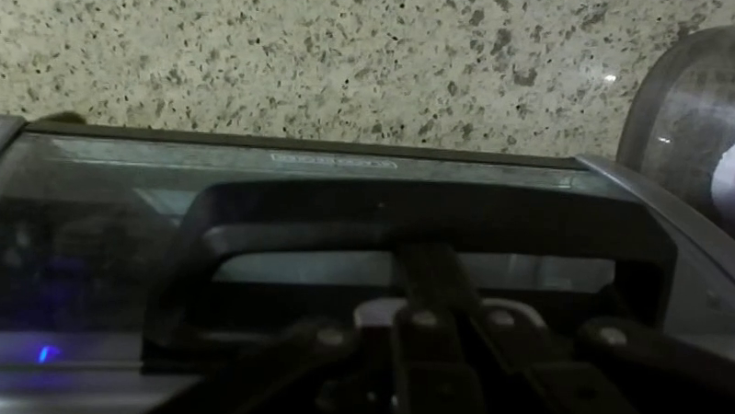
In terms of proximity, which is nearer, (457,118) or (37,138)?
(37,138)

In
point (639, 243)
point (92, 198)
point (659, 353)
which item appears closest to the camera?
point (659, 353)

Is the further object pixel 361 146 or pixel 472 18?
pixel 472 18

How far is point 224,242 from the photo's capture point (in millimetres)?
164

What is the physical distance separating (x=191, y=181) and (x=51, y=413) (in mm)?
129

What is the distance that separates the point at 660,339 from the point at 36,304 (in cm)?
16.9

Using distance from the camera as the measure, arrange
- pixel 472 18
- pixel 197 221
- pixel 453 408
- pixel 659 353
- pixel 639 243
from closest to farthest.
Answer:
pixel 453 408 → pixel 659 353 → pixel 197 221 → pixel 639 243 → pixel 472 18

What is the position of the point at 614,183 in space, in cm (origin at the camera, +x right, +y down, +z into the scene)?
(12.3, -1.2, 35.6)

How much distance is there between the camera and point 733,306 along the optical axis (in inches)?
10.56

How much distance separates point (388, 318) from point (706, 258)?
0.20m

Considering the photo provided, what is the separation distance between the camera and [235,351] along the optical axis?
0.18 metres

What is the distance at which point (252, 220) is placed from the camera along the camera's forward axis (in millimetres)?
166

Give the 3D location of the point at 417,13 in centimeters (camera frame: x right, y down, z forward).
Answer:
(2.7, -10.7, 37.9)

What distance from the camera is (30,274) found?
209 mm

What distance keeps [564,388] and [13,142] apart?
0.846 ft

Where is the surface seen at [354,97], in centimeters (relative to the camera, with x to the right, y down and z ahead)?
(-0.8, -6.2, 38.6)

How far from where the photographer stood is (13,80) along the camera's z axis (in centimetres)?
33.5

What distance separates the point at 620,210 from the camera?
8.14 inches

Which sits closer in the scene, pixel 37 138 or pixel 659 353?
pixel 659 353

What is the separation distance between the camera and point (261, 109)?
0.37 m

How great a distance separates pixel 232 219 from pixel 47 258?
0.09 m

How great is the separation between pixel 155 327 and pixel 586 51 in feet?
1.05

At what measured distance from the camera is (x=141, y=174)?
0.28 m
